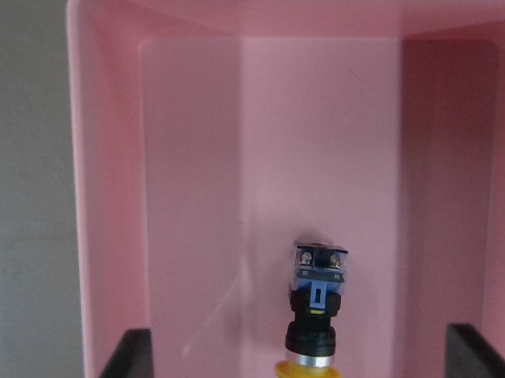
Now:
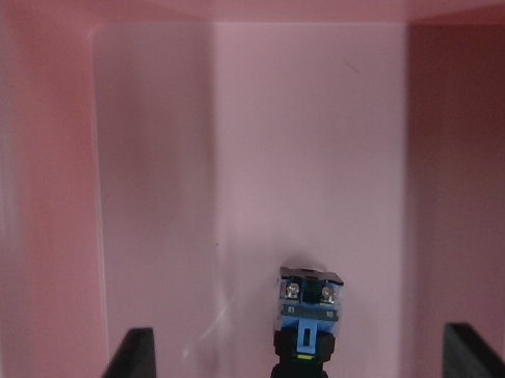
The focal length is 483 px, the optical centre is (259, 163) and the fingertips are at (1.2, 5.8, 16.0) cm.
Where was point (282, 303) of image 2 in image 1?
[298, 267]
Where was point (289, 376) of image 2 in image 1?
[303, 328]
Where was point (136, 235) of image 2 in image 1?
[174, 214]
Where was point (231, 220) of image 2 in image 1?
[254, 202]
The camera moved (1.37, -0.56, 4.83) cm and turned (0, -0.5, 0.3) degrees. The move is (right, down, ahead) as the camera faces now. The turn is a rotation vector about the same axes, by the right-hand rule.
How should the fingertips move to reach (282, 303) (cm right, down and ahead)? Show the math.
In image 1: (298, 267)
Lens distortion: small
Corrected for the turn = (298, 267) rotated by (0, 0.5, -0.3) degrees = (303, 267)
Parallax in y = 267 - 303 = -36 px
Pixels from centre = 267 - 163 = 104 px
Depth = (focal length × move down - pixels from centre × move ahead) / parallax = (483 × (-0.56) - 104 × 4.83) / (-36) = (-270.48 - 502.32) / (-36) = -772.8 / (-36) = 21.5 cm
Right of the camera = (x - centre x) × depth / focal length = (282 - 259) × 21.5 / 483 = 1.0 cm
Down from the camera = (y - centre y) × depth / focal length = (303 - 163) × 21.5 / 483 = 6.2 cm
From the fingertips = (right, down, depth) - fingertips = (1.0, 6.2, 21.5) - (1.2, 5.8, 16.0) = (-0.2, 0.4, 5.5) cm
Between the fingers? no
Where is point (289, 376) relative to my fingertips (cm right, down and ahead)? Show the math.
In image 1: (303, 328)
Lens distortion: small
Corrected for the turn = (303, 328) rotated by (0, 0.5, -0.3) degrees = (308, 328)
Parallax in y = 328 - 376 = -48 px
Pixels from centre = 328 - 163 = 165 px
Depth = (focal length × move down - pixels from centre × move ahead) / parallax = (483 × (-0.56) - 165 × 4.83) / (-48) = (-270.48 - 796.95) / (-48) = -1067.43 / (-48) = 22.2 cm
Right of the camera = (x - centre x) × depth / focal length = (289 - 259) × 22.2 / 483 = 1.4 cm
Down from the camera = (y - centre y) × depth / focal length = (376 - 163) × 22.2 / 483 = 9.8 cm
From the fingertips = (right, down, depth) - fingertips = (1.4, 9.8, 22.2) - (1.2, 5.8, 16.0) = (0.2, 4.0, 6.2) cm
Between the fingers? no
